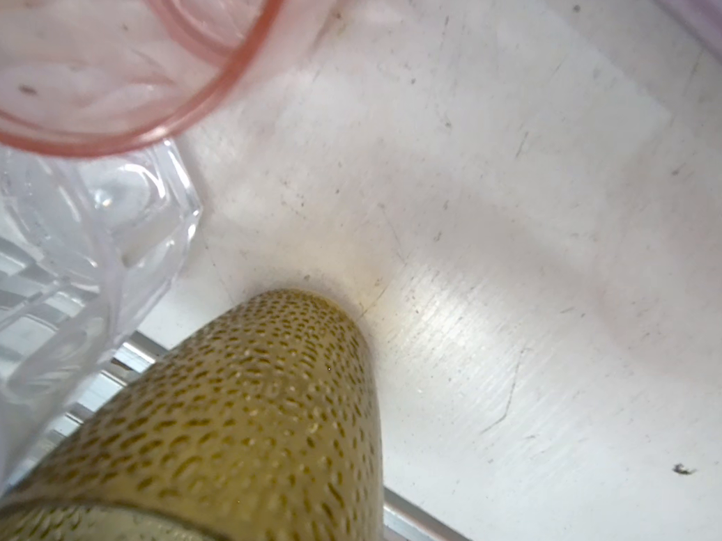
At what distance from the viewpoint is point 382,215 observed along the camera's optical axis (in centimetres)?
14.3

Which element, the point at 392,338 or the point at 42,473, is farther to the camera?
the point at 392,338

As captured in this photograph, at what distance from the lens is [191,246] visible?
0.510ft

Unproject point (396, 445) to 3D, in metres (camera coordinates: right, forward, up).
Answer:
(0.013, 0.173, -0.063)

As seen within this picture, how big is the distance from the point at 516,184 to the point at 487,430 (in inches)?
3.26

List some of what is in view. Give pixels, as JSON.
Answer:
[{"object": "pink glass", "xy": [72, 18]}]

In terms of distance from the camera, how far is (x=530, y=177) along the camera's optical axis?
0.439 ft

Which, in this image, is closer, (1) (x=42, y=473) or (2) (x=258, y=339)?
(1) (x=42, y=473)

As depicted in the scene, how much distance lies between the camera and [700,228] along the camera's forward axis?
13.1cm

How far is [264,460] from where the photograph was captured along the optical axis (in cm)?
7.4

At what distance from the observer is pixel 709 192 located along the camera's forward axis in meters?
0.128

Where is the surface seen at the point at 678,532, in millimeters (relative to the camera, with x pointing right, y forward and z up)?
(122, 168, -94)

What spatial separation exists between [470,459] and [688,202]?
106 millimetres

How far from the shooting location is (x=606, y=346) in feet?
0.483

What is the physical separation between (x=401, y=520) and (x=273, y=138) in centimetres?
14.5

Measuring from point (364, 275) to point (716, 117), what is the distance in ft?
0.332

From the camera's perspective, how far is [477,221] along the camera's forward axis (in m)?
0.140

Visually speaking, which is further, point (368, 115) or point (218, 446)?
point (368, 115)
